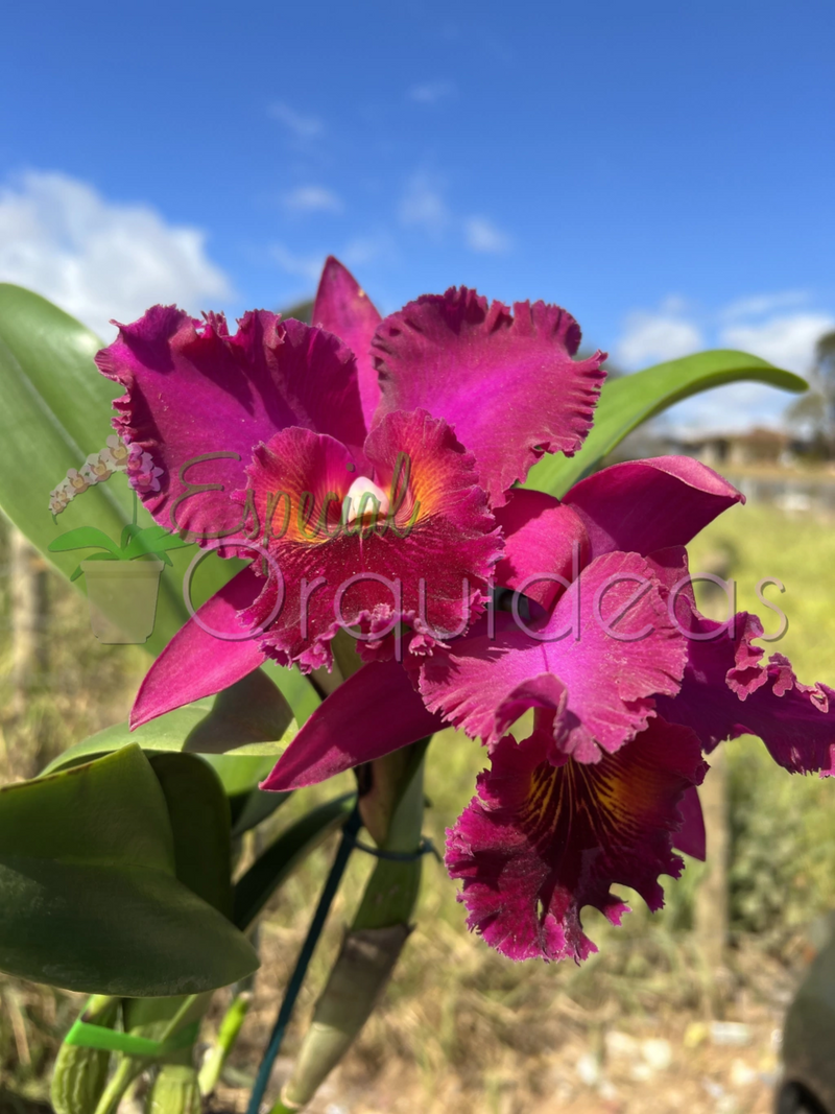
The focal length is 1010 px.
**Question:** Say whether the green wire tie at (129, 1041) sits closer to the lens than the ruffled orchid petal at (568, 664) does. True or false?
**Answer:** false

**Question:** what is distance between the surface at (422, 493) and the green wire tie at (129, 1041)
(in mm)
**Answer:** Roughly 207 mm in a straight line.

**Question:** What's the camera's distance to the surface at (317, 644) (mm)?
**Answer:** That's 262 mm.

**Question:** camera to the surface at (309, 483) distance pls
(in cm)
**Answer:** 28.5 cm or so.

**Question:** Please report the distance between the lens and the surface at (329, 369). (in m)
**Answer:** It's 0.293 m away.

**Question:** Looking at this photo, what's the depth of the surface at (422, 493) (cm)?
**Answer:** About 28.3 cm from the camera.

